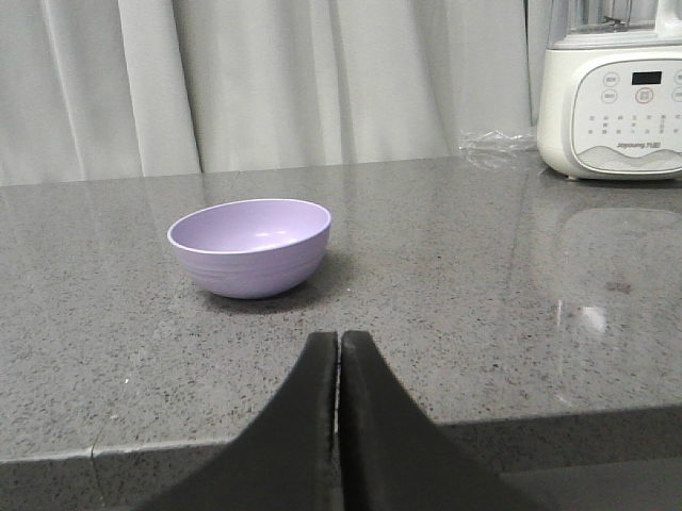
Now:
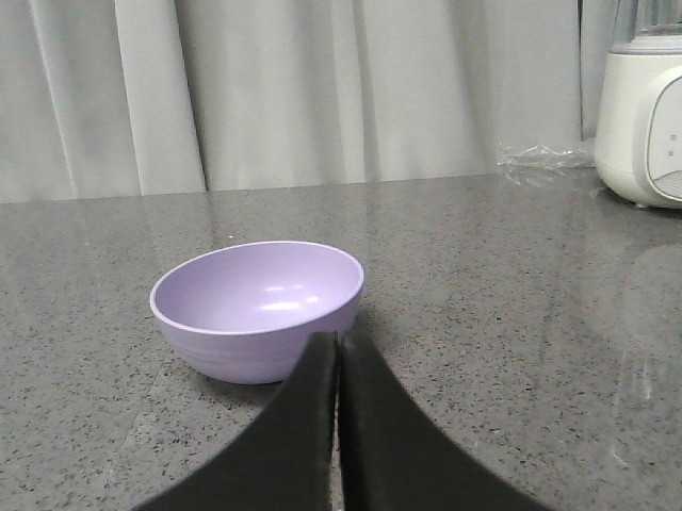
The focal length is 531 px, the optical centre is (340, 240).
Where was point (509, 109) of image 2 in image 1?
[468, 99]
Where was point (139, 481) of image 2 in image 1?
[166, 356]
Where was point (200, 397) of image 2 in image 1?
[207, 309]
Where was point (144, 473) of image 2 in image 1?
[169, 352]
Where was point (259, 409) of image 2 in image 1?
[252, 314]
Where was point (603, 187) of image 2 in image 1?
[545, 165]
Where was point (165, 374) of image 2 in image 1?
[179, 297]
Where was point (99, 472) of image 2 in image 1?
[136, 352]
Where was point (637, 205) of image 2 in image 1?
[569, 178]
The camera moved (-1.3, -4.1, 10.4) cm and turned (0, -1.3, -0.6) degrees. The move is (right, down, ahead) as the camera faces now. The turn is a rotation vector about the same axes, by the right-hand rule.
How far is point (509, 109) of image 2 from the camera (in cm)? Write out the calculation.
Same point in image 1: (468, 99)
Lens distortion: small
Without the rotation = (468, 99) rotated by (0, 1.3, 0.6) degrees = (482, 100)
Disparity in x = 482 − 509 = -27 px
Pixels from centre = 482 − 340 = 142 px
Depth = (focal length × move right − pixels from centre × move ahead) ÷ disparity = (531 × (-1.3) − 142 × 10.4) ÷ (-27) = (-690.3 − 1476.8) ÷ (-27) = -2167.1 ÷ (-27) = 80.3 cm
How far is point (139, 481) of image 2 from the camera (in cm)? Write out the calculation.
Same point in image 1: (166, 356)
Lens distortion: small
Without the rotation = (166, 356) rotated by (0, 1.3, 0.6) degrees = (178, 353)
Disparity in y = 353 − 481 = -128 px
Pixels from centre = 353 − 240 = 113 px
Depth = (focal length × move down − pixels from centre × move ahead) ÷ disparity = (531 × (-4.1) − 113 × 10.4) ÷ (-128) = (-2177.1 − 1175.2) ÷ (-128) = -3352.3 ÷ (-128) = 26.2 cm
